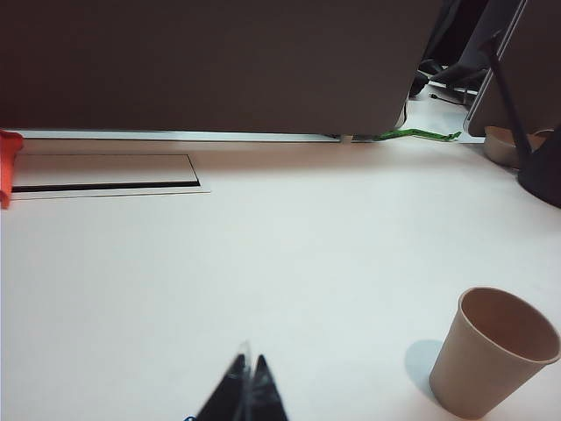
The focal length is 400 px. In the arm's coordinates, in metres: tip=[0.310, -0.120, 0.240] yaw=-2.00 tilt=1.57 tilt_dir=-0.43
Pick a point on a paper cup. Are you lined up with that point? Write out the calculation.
Paper cup: pixel (496, 365)
Where the gripper would land if lowered straight down: below the image
Gap right in the image ~ 0.179 m
Gap up in the image ~ 0.137 m
Image right, in the arm's axes = (cos(yaw), sin(yaw)) = (cos(-2.00), sin(-2.00)) = (-0.416, -0.909)
Image up, in the arm's axes = (-sin(yaw), cos(yaw)) = (0.909, -0.416)
Move = gap right * image right + gap up * image up = 0.179 * (-0.416, -0.909) + 0.137 * (0.909, -0.416) = (0.050, -0.220) m
New position = tip + move = (0.310, -0.120) + (0.050, -0.220) = (0.360, -0.340) m
Length of the move = sqrt(0.050**2 + (-0.220)**2) = 0.226 m
Lined up (within 0.02 m)? 0.226 >= 0.02, so no
